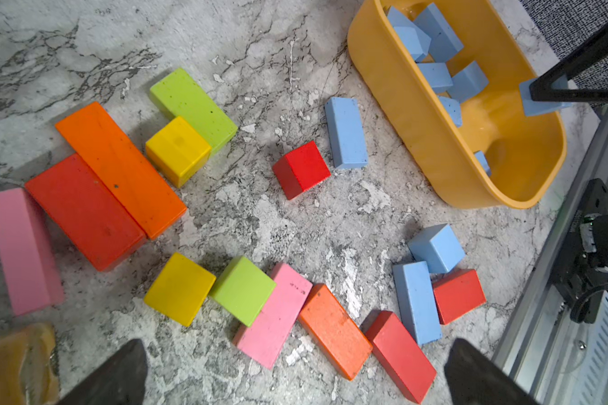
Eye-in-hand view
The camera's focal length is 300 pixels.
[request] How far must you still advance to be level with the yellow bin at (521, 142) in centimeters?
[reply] 26.1
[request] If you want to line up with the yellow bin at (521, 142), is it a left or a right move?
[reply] right
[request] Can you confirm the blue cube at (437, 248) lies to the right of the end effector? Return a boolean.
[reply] true
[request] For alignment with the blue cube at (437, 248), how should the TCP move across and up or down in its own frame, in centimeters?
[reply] right 12.2; down 7.4
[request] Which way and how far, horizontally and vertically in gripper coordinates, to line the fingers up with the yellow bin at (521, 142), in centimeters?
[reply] right 26.0; down 3.1
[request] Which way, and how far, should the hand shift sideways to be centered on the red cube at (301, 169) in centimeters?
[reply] right 0.8
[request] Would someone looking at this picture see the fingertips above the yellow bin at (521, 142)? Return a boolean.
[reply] false
